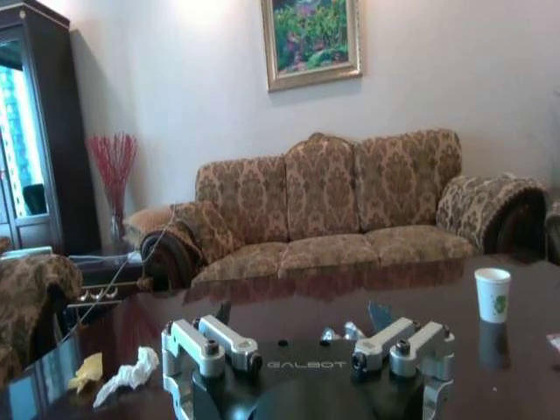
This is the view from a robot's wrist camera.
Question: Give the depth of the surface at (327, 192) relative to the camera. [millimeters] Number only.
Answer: 2114

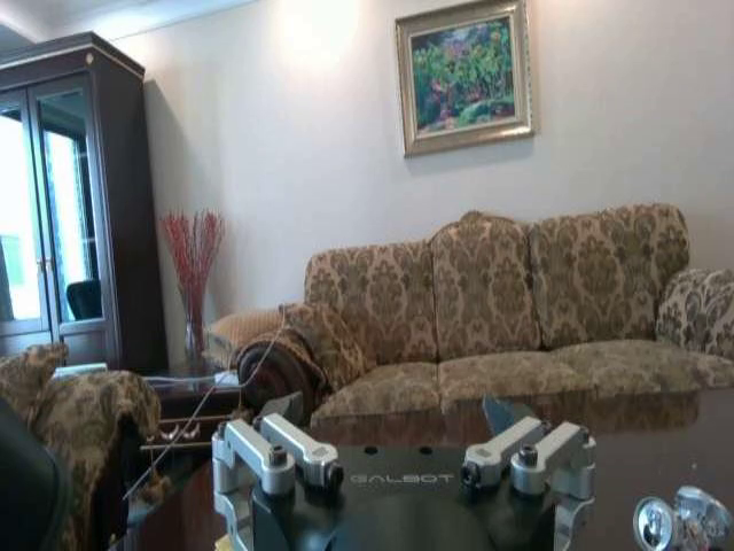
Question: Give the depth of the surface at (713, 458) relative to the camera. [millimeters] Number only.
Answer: 656

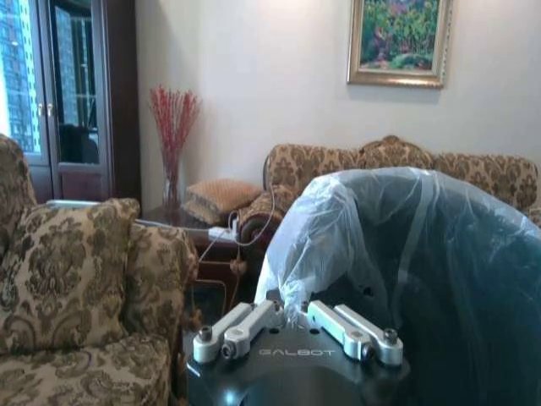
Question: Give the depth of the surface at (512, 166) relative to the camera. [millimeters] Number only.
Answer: 2038

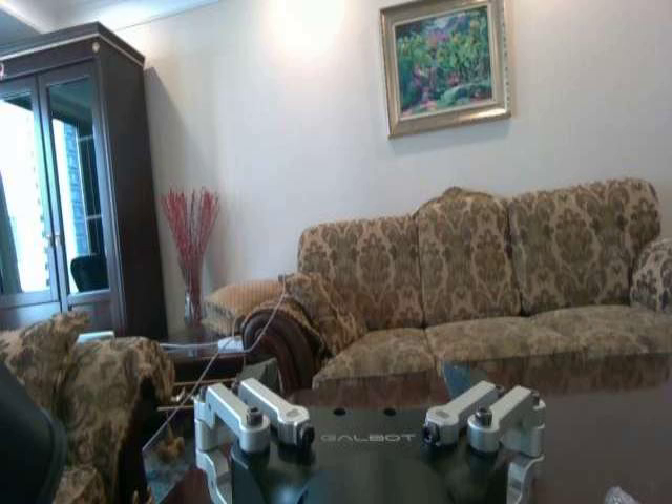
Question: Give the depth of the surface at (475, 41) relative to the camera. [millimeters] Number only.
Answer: 2212

